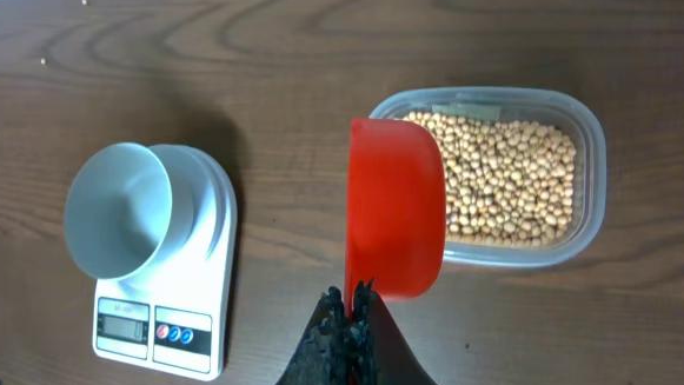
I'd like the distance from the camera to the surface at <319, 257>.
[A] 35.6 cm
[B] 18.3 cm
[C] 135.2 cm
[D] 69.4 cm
A
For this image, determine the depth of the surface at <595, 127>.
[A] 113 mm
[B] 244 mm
B
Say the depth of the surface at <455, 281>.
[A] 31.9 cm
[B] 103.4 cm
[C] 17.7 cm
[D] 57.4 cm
A
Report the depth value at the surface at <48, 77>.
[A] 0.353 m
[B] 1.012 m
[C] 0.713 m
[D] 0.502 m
D
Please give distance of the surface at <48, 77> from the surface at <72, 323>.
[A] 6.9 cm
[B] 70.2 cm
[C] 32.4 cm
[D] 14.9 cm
C
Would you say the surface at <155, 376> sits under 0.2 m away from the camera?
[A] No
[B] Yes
A
